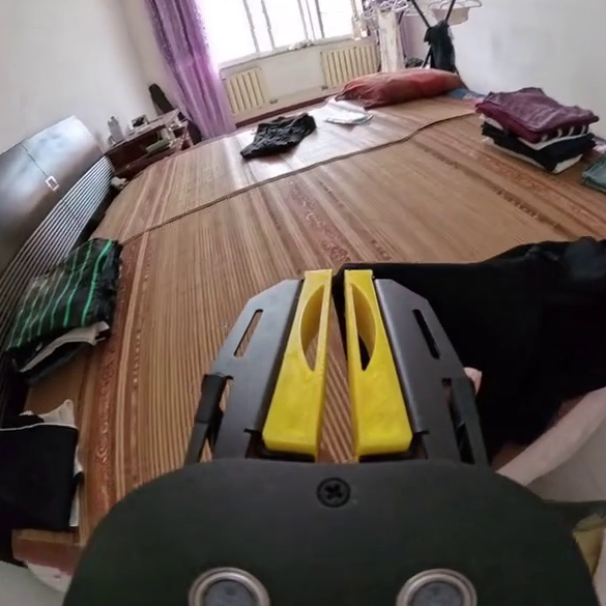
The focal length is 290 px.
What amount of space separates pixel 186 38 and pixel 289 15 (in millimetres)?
1620

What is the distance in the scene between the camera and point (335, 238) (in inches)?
30.26

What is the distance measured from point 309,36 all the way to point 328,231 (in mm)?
4722

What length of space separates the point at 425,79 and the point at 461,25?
2244 mm

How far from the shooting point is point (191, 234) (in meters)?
0.97

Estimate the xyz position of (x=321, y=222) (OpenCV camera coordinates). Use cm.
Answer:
(5.3, -23.5, 82.8)

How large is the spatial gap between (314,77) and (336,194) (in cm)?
434.9

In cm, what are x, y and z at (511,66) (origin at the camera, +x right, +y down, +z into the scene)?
(226.4, -256.0, 199.1)

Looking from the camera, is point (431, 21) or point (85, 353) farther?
point (431, 21)

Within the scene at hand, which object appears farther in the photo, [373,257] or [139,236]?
[139,236]

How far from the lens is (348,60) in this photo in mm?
3659

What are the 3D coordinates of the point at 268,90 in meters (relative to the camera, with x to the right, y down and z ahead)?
(-0.617, -3.311, 3.843)

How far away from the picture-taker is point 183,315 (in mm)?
721

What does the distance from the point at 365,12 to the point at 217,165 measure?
3691 millimetres

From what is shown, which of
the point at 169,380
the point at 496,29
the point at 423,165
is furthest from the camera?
the point at 496,29

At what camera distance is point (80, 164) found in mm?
1436

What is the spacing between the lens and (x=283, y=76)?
371.8 cm

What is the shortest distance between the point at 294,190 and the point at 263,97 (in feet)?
13.46

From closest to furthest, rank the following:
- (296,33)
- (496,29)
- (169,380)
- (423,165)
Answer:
(169,380)
(423,165)
(496,29)
(296,33)

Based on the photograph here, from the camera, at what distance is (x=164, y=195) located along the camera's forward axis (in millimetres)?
1316

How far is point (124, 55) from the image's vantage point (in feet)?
8.23

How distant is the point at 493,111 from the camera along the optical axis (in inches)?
29.32

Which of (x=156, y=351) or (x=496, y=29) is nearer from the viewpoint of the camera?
(x=156, y=351)
